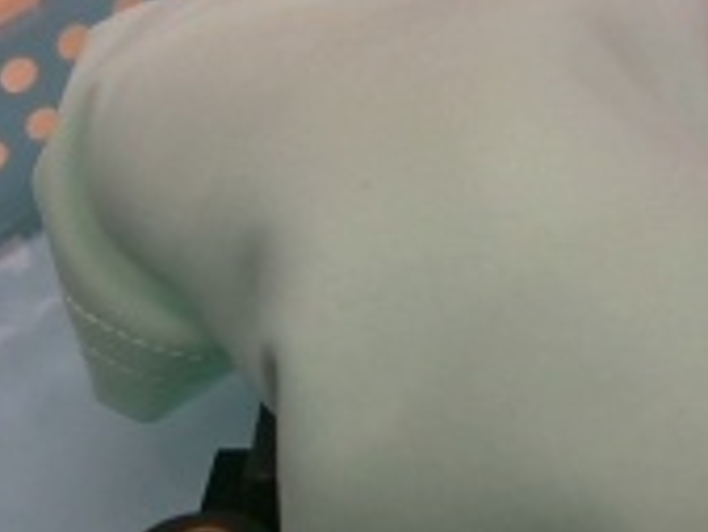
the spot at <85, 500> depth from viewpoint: 0.191 metres.
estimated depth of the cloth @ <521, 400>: 0.064 metres.
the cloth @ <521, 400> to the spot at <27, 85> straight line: 0.178 metres.
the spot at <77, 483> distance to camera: 0.193 metres.
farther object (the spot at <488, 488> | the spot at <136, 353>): The spot at <136, 353>.
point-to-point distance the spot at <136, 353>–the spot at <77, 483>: 0.089 metres.
